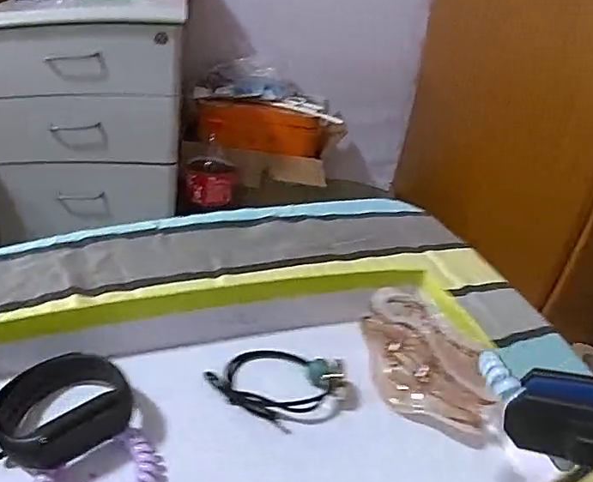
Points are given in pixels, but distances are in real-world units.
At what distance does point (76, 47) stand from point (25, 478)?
84.2 centimetres

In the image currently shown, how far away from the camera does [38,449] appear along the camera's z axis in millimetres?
167

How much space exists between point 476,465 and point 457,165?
3.294ft

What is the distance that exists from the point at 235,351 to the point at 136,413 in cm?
6.6

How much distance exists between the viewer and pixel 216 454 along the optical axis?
20.9cm

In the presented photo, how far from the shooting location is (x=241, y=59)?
4.371 ft

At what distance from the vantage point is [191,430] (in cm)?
21.7

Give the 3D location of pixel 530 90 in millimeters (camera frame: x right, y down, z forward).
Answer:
(429, -290, 863)

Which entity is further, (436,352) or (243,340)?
(243,340)

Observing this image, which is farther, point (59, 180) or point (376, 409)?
point (59, 180)

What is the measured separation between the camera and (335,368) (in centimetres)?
25.1

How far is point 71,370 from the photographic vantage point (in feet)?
0.71

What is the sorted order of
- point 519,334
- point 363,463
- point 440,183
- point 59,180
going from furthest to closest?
1. point 440,183
2. point 59,180
3. point 519,334
4. point 363,463

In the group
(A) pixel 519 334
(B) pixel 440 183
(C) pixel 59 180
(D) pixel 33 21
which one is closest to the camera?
(A) pixel 519 334

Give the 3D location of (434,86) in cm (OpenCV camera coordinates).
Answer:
(36.7, -40.8, 129.4)

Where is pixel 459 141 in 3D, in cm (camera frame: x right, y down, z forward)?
(37.4, -23.8, 115.2)

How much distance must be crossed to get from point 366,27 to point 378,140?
335mm

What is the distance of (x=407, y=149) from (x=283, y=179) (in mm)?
446

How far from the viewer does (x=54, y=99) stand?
877 mm

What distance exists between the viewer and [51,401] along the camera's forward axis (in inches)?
8.27

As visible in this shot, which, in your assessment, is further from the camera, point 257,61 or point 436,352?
point 257,61

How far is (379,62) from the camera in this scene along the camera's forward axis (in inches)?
55.60

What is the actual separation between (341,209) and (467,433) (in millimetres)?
225
